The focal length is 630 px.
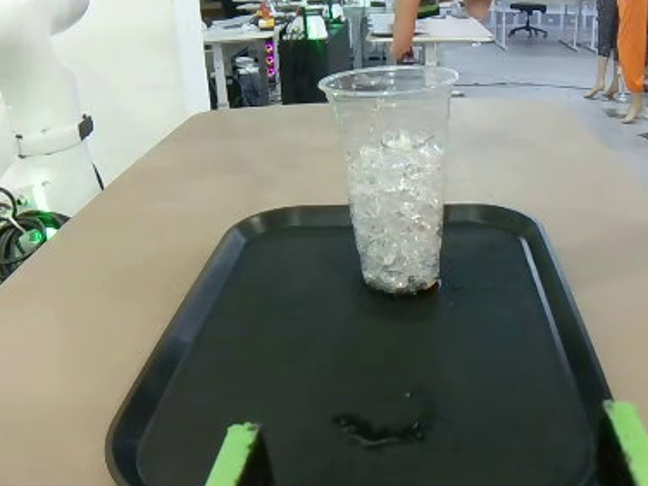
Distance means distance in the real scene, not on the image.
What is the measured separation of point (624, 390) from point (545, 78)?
4.622 metres

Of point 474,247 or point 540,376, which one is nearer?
point 540,376

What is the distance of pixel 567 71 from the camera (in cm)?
456.9

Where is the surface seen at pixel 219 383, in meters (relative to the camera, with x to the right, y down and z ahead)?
(-0.060, 0.080, 0.351)

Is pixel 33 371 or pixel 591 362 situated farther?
pixel 33 371

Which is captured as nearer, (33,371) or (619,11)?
(33,371)

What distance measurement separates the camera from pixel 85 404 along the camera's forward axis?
0.342 m

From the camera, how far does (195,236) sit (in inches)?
21.27

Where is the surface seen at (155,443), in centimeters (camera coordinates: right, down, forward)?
(-8.8, 10.4, 30.8)

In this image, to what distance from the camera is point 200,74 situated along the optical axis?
202.6 centimetres

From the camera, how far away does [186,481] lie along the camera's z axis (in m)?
0.282

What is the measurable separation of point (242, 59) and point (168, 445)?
3.506 m

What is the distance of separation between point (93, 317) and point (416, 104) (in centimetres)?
26.7

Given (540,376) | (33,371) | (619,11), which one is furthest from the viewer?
(619,11)

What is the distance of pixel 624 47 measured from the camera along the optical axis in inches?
136.77

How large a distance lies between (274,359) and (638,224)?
0.997 feet

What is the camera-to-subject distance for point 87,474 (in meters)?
0.289

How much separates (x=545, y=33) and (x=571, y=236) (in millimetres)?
5214

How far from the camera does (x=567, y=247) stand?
0.447m

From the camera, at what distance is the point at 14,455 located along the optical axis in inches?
12.01

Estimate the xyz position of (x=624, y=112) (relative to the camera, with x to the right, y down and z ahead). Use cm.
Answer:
(197.8, -86.2, 376.7)

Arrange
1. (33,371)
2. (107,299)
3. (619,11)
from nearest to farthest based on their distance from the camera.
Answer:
(33,371), (107,299), (619,11)

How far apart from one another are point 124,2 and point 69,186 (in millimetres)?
1146
